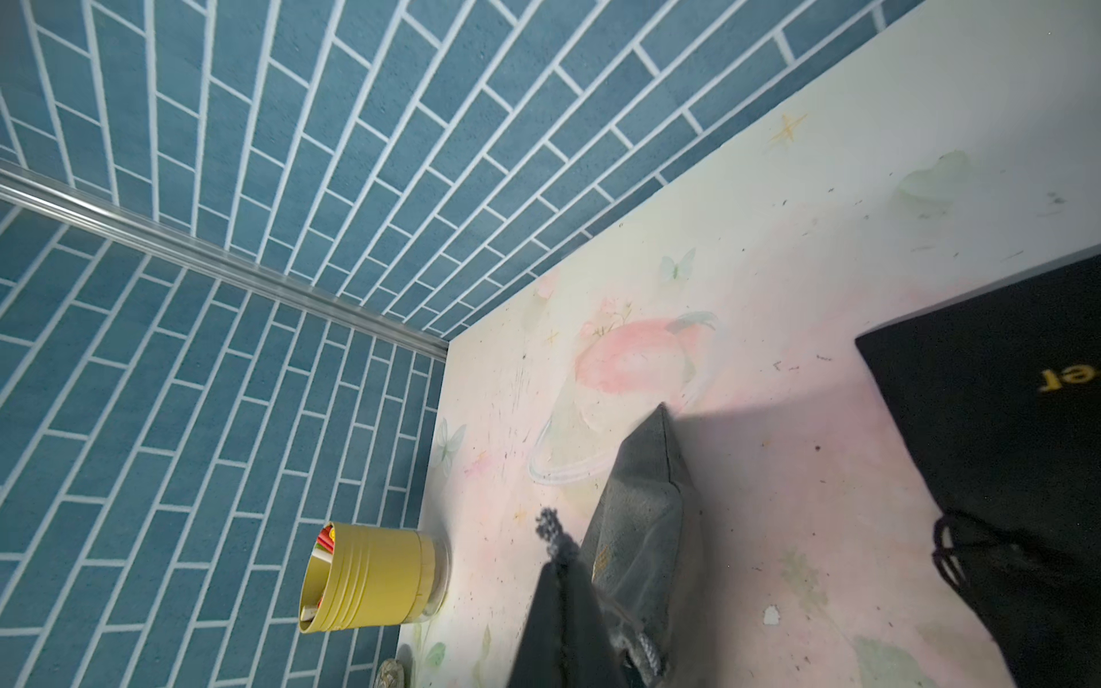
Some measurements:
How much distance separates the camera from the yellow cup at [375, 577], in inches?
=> 18.6
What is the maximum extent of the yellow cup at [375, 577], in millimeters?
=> 184
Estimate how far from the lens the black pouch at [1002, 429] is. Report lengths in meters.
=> 0.181
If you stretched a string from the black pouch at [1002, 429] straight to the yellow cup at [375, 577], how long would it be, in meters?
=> 0.564
